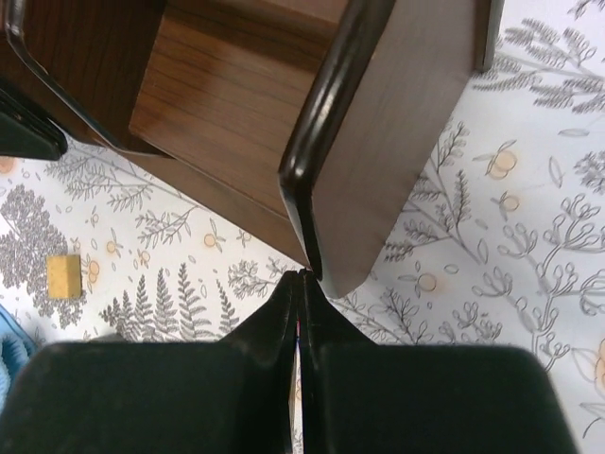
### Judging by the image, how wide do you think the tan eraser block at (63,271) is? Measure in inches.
0.9 inches

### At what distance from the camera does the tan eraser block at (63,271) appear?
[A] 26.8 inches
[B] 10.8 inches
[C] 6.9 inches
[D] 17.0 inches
[B]

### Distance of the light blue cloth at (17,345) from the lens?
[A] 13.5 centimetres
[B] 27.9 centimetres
[B]

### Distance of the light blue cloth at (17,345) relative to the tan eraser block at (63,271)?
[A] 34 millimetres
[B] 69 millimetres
[B]

